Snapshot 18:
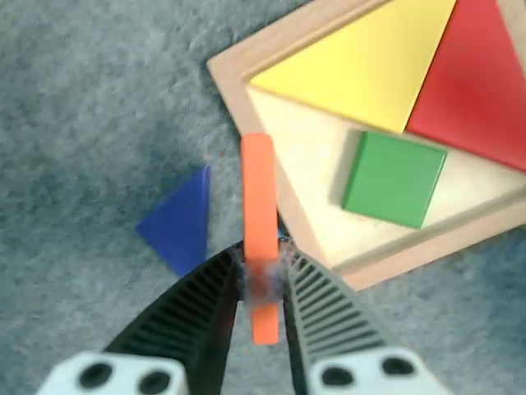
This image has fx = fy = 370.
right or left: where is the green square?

right

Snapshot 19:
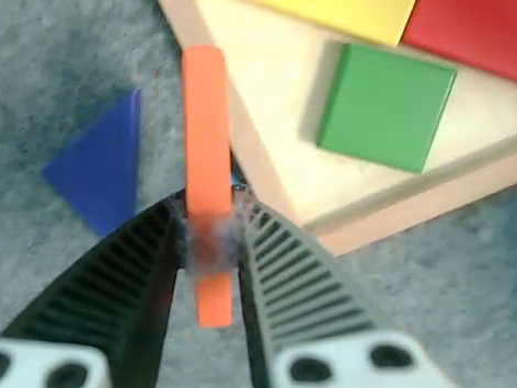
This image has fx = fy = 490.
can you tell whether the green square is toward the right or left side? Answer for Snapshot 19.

right

